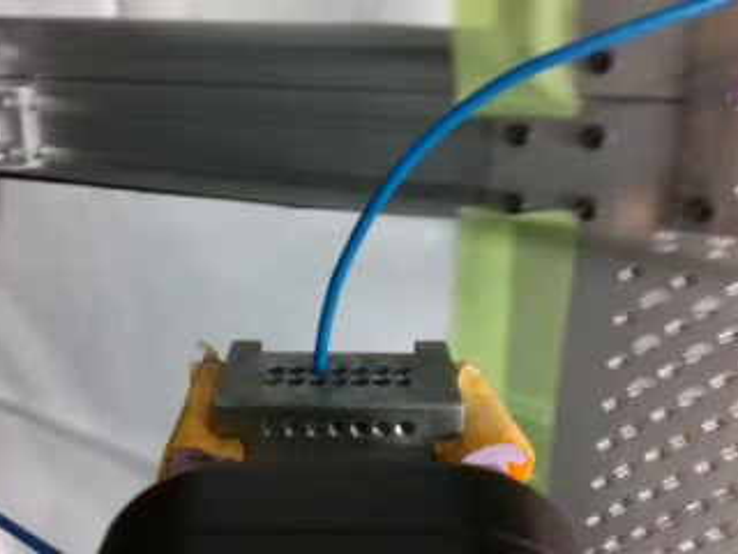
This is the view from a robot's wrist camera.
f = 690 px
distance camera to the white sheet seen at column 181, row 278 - 0.396 m
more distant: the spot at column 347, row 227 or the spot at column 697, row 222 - the spot at column 347, row 227
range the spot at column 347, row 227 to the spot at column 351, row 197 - 0.015 m
